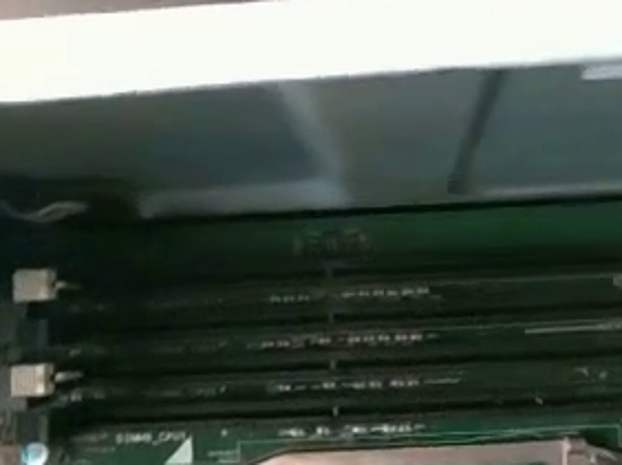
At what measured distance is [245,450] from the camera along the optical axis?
7.81 inches

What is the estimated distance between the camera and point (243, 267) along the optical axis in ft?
0.66

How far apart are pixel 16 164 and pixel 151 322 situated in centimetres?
5.4

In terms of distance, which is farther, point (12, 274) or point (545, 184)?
point (12, 274)

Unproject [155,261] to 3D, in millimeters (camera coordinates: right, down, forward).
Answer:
(-36, 7, 205)

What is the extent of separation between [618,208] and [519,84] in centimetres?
10.2

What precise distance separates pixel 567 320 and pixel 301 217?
2.54 inches

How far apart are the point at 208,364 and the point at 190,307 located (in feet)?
0.04

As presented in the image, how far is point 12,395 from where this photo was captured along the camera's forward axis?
0.608ft

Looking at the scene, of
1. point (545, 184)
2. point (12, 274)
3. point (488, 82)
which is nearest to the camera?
point (488, 82)

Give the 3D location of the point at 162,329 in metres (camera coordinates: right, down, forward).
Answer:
(-0.034, 0.022, 0.202)

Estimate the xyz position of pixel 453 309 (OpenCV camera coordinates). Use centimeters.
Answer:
(3.2, 1.7, 19.5)

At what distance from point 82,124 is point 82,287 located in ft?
0.24

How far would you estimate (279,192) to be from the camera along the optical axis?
195 mm

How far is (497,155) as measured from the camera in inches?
5.87

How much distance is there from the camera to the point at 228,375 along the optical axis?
19.8 centimetres

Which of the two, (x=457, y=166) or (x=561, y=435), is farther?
(x=561, y=435)

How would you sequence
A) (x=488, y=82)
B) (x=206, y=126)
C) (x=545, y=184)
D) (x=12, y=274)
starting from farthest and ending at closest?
(x=12, y=274) > (x=545, y=184) > (x=206, y=126) > (x=488, y=82)

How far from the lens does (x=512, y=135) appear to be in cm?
13.2

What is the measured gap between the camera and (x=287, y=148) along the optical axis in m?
0.16

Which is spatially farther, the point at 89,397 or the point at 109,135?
the point at 89,397

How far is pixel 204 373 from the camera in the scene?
0.20 metres

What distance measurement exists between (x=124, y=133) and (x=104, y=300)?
0.07 meters
